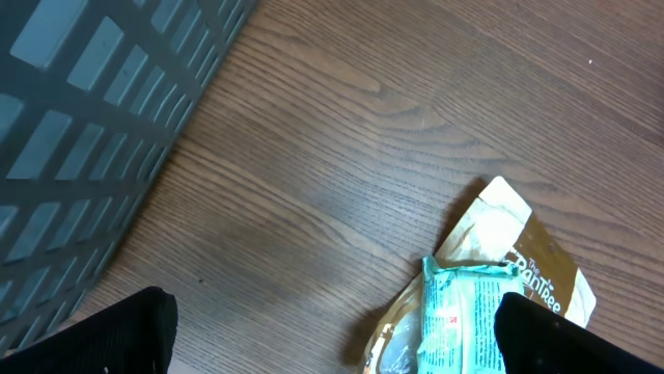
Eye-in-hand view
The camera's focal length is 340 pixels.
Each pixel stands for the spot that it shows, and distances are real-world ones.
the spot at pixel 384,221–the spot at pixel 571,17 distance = 26.0 cm
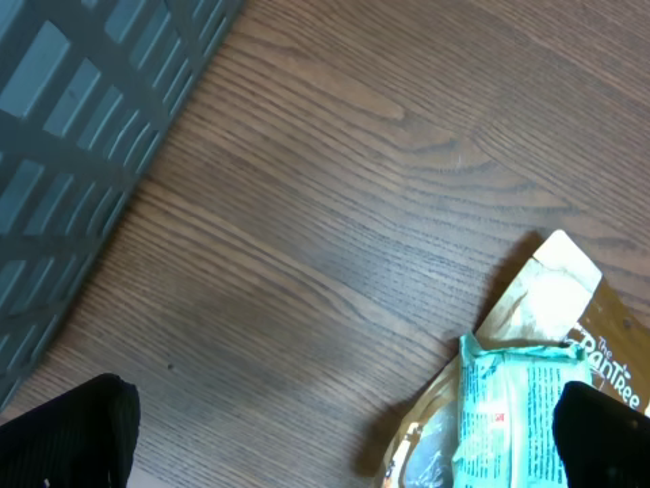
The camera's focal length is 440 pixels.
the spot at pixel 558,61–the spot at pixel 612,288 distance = 16.2 cm
